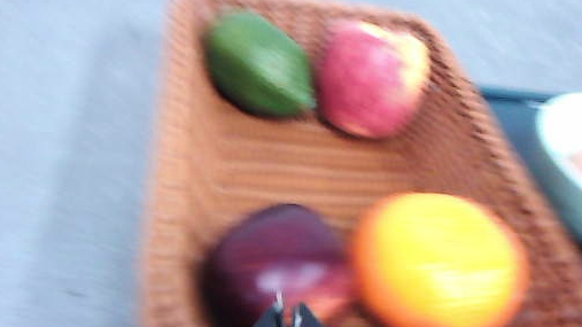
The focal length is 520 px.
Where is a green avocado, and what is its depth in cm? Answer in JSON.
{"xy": [258, 67], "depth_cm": 33.2}
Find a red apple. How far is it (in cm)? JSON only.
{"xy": [373, 69], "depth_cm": 32.1}
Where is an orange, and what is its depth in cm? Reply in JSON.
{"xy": [440, 264], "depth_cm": 22.2}
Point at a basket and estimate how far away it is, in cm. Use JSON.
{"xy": [227, 164], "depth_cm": 32.6}
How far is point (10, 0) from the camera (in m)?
0.438
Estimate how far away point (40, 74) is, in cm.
37.7
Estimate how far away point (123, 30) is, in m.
0.439
